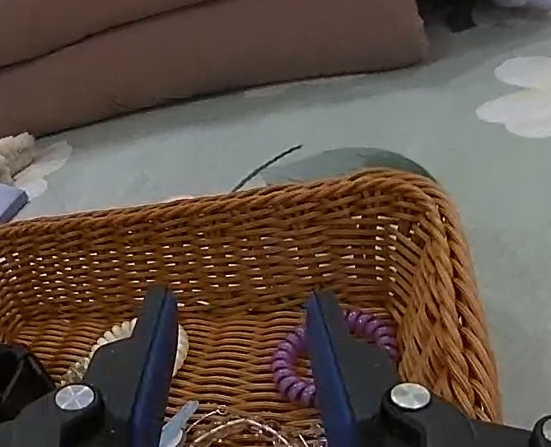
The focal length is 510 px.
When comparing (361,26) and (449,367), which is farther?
(361,26)

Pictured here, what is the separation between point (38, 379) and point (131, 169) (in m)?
0.286

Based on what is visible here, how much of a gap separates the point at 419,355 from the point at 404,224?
0.215 feet

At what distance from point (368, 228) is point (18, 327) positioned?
0.740 ft

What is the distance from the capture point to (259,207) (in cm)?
24.7

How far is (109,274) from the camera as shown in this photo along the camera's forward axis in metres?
0.277

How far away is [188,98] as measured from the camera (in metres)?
0.579

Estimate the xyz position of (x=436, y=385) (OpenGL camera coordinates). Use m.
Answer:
(0.052, -0.053, -0.154)

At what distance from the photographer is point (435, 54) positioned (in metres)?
0.503

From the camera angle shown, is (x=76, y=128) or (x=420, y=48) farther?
(x=76, y=128)

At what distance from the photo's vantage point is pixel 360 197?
9.28 inches

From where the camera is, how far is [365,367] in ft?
0.306

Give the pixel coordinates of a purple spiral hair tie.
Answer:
(287, 363)

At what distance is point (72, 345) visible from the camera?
0.879 ft

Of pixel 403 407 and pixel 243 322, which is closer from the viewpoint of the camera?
pixel 403 407

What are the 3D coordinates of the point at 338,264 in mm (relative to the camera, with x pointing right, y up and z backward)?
(31, -20, -247)

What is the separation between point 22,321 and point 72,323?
42 mm

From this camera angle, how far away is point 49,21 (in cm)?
52.5
